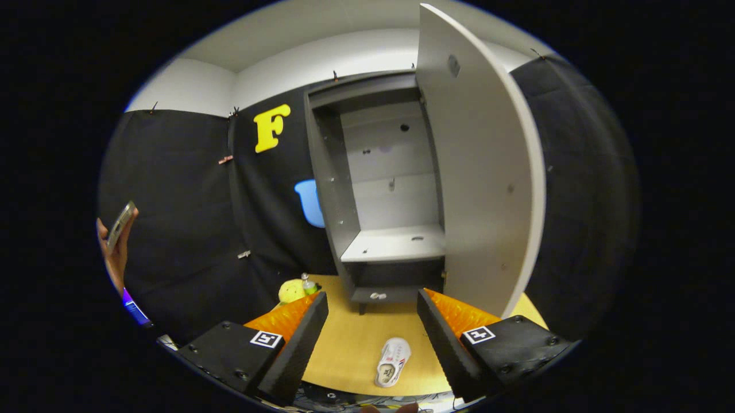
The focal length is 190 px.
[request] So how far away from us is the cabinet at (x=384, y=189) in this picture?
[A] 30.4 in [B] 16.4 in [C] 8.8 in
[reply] A
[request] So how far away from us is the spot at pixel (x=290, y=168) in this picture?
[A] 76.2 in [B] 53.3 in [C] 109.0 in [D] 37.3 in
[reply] D
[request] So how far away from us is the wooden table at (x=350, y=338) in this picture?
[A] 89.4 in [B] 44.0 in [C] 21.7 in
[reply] C
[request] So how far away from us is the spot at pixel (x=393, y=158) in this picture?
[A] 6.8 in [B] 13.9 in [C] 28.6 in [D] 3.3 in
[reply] C
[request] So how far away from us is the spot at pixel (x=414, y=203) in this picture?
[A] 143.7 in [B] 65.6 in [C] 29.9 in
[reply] C
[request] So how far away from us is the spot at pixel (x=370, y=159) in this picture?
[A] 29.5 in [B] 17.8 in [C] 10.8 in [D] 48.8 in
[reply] A
